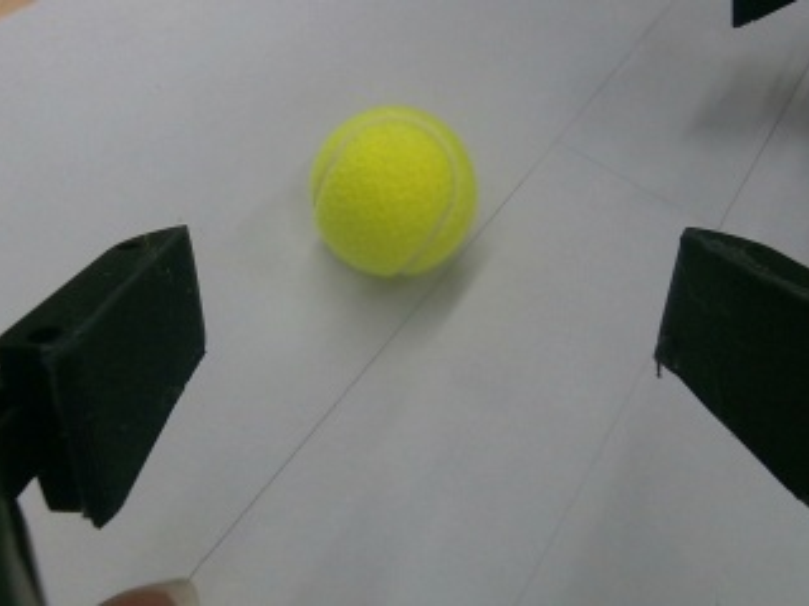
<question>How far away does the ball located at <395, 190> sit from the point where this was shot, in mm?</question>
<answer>Roughly 194 mm from the viewpoint.</answer>
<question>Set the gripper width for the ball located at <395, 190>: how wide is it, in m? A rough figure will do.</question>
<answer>0.06 m, roughly.</answer>
